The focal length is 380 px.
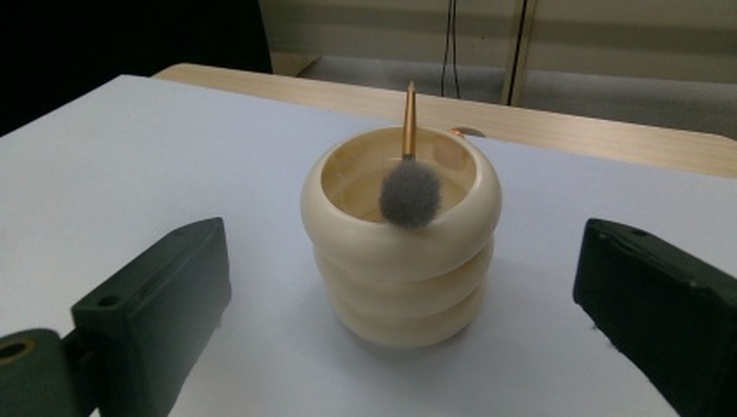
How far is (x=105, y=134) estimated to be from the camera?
45.7 cm

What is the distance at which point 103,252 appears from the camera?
1.015ft

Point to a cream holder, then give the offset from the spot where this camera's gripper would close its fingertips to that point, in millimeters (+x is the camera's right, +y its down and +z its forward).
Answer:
(400,249), offset (5, 11, 50)

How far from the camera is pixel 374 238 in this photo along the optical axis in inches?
6.49

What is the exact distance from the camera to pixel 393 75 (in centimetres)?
185.4

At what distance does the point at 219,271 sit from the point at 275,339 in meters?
0.17

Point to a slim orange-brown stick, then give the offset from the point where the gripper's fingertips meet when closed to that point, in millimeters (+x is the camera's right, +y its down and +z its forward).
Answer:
(409, 119), offset (15, -57, 102)

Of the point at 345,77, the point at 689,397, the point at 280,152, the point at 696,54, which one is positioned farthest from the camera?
the point at 345,77

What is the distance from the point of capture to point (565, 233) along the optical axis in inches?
10.85

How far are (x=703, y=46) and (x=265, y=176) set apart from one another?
55.19 inches

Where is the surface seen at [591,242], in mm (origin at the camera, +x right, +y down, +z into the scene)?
(52, 8, 88)

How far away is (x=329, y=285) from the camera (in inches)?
8.63

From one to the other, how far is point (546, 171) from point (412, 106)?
0.18m

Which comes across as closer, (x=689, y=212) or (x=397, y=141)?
(x=397, y=141)

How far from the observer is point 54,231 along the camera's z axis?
0.34 m

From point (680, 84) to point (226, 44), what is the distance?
1.48 meters

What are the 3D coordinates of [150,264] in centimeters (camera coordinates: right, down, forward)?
(-4.0, 1.1, 7.0)

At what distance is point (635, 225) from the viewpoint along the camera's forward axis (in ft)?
0.90

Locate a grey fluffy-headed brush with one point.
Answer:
(411,191)

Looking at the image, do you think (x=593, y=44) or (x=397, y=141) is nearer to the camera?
(x=397, y=141)
